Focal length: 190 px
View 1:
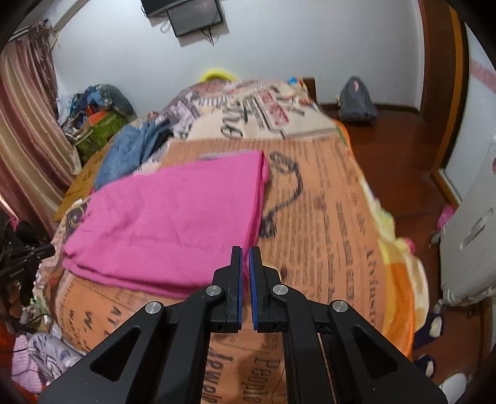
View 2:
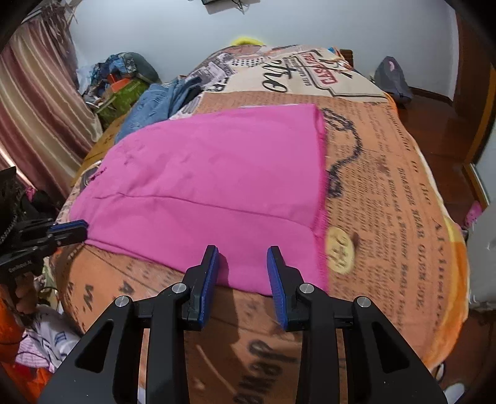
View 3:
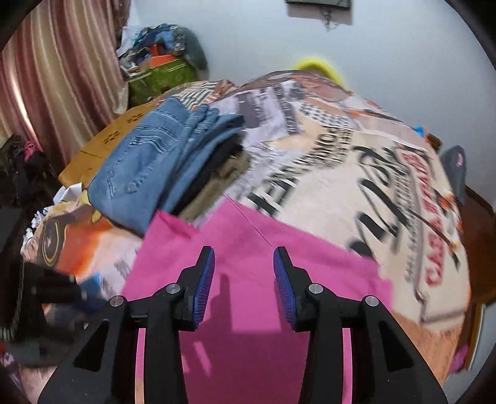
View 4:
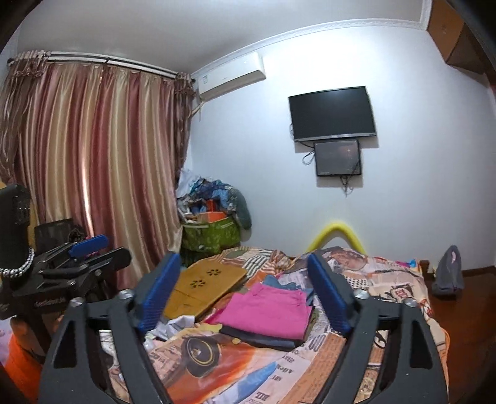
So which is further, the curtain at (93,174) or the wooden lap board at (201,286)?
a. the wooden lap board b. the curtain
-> b.
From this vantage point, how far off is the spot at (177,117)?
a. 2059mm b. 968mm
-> a.
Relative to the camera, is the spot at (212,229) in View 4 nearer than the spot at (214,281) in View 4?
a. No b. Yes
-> a.
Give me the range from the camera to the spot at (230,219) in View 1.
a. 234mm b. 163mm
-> a.
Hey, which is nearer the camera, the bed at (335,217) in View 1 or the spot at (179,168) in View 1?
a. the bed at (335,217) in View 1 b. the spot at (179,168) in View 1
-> a.
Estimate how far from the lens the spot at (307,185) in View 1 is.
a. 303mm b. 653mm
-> a.
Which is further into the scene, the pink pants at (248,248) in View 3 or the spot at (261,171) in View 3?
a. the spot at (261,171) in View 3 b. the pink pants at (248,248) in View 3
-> a.
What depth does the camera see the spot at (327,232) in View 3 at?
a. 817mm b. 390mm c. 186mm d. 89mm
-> c.
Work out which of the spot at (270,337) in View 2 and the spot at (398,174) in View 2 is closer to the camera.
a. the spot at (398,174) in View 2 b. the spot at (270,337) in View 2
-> b.
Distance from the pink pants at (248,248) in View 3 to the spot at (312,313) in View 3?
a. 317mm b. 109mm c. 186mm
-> b.
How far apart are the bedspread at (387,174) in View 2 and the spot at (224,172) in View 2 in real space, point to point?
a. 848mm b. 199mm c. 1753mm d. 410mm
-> b.
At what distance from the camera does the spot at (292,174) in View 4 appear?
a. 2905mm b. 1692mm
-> b.
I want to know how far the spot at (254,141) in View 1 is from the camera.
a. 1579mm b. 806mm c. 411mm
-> c.
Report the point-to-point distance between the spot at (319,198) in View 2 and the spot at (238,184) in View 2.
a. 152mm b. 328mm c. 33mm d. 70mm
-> d.
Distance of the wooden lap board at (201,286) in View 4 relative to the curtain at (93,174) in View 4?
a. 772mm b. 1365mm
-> b.
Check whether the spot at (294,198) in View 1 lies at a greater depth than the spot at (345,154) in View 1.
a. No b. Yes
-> a.
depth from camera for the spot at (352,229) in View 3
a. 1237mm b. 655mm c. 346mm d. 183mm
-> d.
